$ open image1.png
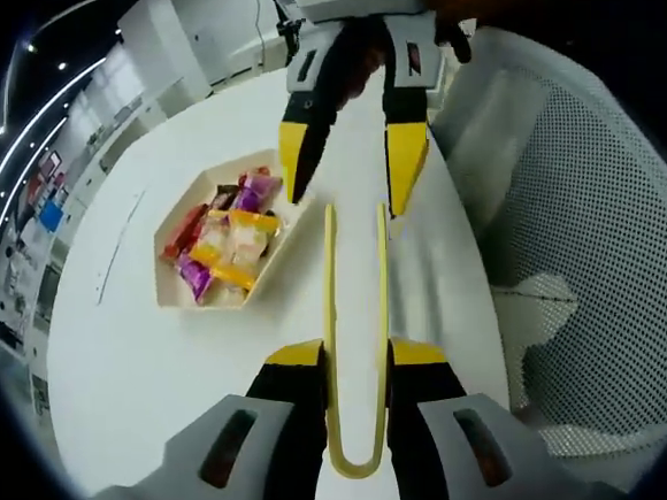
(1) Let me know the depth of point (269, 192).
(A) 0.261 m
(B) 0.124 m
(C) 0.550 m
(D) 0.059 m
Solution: (A)
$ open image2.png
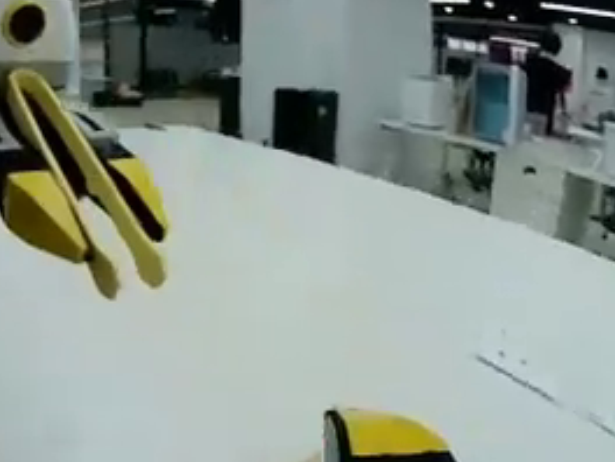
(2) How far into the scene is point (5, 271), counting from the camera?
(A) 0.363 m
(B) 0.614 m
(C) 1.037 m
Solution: (B)
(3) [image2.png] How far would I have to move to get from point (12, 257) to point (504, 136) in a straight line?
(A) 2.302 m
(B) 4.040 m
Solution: (A)
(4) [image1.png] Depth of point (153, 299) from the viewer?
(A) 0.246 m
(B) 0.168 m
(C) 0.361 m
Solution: (A)
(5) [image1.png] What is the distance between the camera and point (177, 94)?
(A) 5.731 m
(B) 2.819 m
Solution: (B)
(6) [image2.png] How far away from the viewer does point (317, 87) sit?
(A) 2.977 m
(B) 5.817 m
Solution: (A)
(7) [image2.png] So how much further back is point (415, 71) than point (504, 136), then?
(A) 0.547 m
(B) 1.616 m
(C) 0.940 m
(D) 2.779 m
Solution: (C)
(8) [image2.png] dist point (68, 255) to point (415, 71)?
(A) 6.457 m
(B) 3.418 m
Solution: (B)
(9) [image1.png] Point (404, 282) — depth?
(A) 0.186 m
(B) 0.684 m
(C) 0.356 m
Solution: (A)
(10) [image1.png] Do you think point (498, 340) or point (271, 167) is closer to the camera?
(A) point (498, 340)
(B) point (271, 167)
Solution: (A)
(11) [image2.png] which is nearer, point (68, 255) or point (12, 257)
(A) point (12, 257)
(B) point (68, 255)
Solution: (B)
